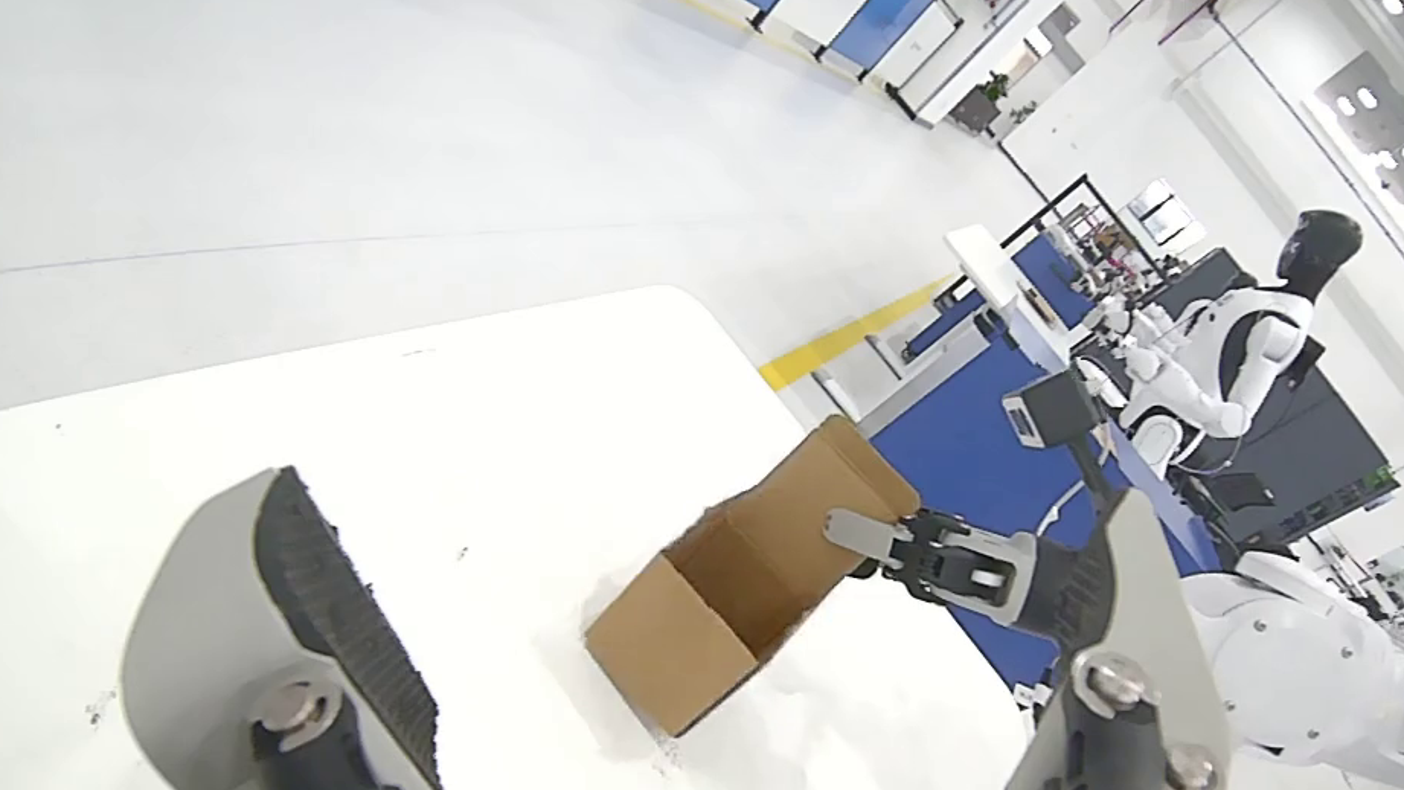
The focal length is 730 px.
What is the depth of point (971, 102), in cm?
659.9
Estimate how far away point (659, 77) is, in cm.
332.4
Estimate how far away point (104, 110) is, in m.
1.19
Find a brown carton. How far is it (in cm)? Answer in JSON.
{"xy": [671, 613], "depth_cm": 40.5}
